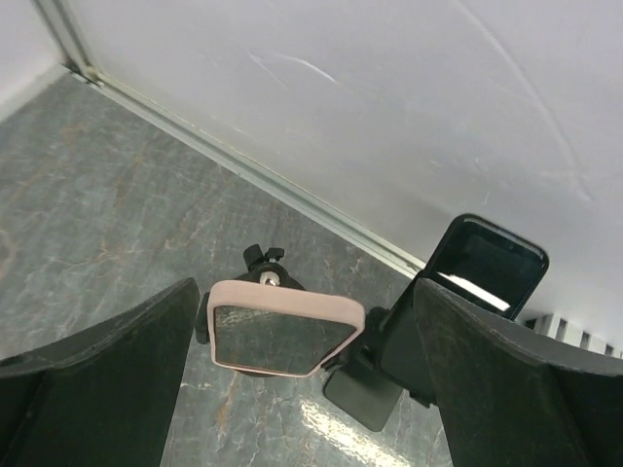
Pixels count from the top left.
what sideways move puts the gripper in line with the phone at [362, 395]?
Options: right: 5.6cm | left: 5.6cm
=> right: 5.6cm
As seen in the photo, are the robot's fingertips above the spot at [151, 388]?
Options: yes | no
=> yes
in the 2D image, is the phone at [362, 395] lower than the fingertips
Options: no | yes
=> yes
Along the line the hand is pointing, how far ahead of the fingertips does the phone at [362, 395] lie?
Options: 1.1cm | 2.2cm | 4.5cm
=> 4.5cm
